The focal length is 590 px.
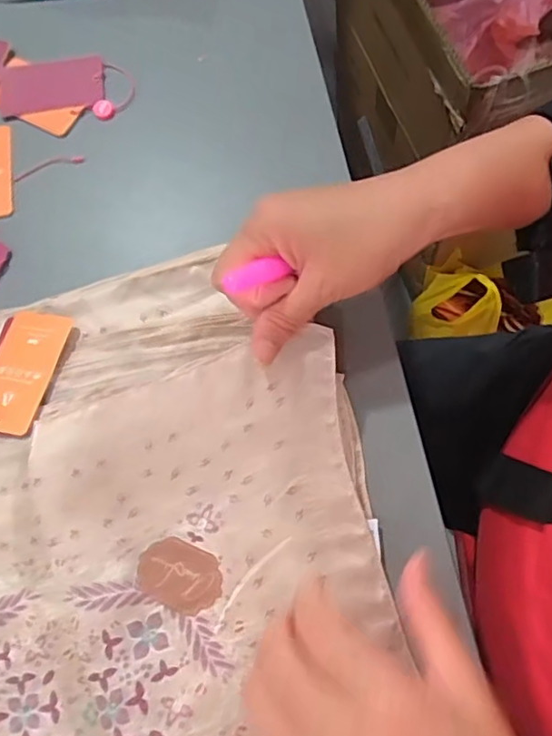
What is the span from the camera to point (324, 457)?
34.6cm

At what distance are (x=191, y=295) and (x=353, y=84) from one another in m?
0.676

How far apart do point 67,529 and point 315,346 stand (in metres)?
0.167

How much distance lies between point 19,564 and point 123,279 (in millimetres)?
183

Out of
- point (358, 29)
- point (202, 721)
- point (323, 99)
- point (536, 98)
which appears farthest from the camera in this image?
point (358, 29)

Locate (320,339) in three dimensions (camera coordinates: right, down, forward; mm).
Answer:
(26, -17, 333)

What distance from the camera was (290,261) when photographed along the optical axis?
1.017ft

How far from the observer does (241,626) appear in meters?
0.332

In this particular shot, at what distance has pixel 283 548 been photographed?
1.117 ft

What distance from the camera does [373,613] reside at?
0.334 metres

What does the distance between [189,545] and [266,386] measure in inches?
3.84

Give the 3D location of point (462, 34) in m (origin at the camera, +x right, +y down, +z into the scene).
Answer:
(0.283, -0.507, 0.840)

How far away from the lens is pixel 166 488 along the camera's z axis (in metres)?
0.348

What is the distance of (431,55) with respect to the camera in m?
0.600

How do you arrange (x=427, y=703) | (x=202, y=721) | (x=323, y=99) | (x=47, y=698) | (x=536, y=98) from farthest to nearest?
(x=536, y=98), (x=323, y=99), (x=47, y=698), (x=202, y=721), (x=427, y=703)

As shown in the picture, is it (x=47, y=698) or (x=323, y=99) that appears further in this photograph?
(x=323, y=99)

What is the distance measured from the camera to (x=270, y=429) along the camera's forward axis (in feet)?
1.139

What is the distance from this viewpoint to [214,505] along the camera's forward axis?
1.134 ft

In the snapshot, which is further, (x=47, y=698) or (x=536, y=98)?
(x=536, y=98)

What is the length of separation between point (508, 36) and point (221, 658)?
86.2 cm

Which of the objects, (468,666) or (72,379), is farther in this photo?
(72,379)

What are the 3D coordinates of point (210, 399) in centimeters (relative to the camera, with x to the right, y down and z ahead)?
(-3.7, 1.7, 34.9)

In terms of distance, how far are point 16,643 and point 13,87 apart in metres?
0.388
